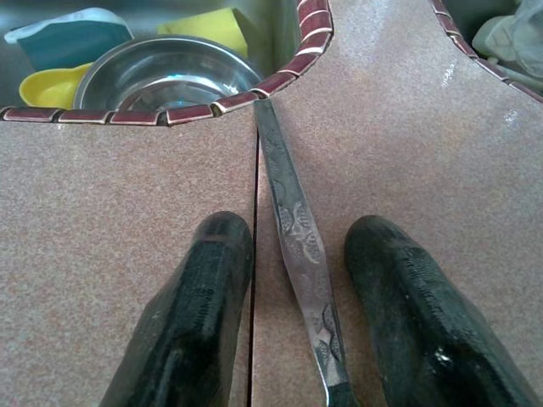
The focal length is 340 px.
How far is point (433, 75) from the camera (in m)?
0.16
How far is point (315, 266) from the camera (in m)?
0.10
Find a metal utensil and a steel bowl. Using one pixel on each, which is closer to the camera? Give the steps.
Metal utensil: pixel (302, 248), depth ~ 10.2 cm
Steel bowl: pixel (157, 72), depth ~ 27.2 cm
Depths: 10.2 < 27.2
Closer: metal utensil
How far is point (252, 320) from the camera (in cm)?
9.1
